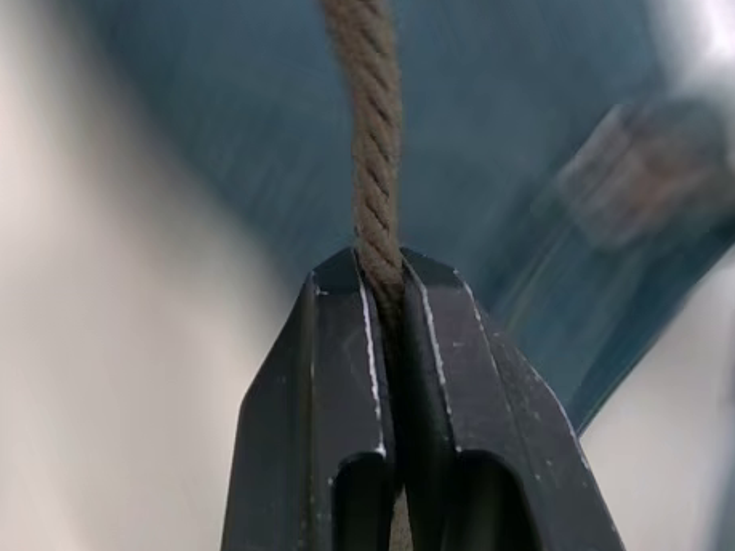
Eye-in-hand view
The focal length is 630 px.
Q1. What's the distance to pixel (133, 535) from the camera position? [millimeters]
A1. 120 millimeters

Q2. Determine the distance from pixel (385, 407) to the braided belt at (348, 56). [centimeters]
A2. 4.1 centimeters

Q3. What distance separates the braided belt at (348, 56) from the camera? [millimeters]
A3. 75 millimeters

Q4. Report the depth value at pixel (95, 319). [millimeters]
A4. 123 millimeters

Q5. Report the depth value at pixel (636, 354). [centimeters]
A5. 25.0 centimeters

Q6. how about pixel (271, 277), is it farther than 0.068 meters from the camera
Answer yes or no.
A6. Yes

